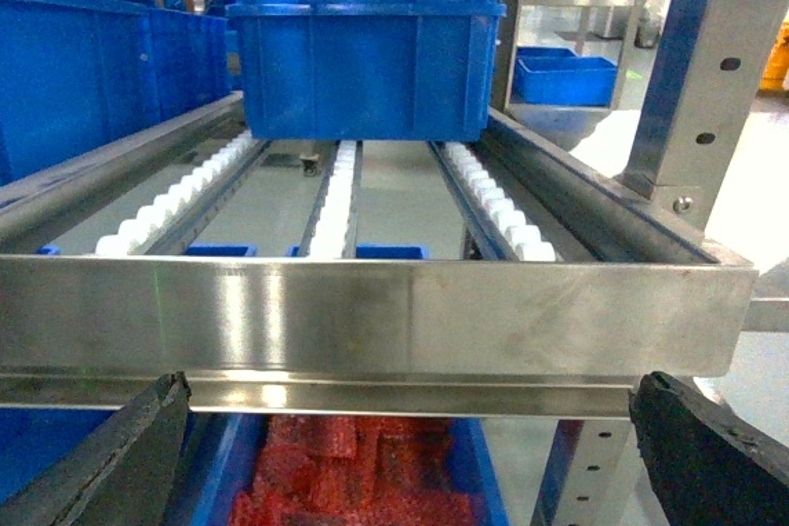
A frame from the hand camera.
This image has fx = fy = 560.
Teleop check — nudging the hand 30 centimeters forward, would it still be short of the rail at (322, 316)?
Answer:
Nope
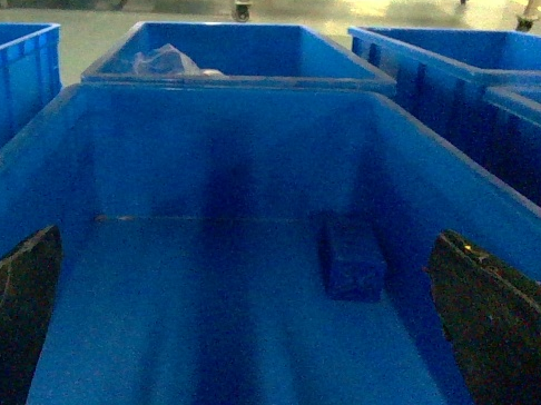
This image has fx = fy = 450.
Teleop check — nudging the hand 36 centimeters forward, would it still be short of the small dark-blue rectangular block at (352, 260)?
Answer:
Nope
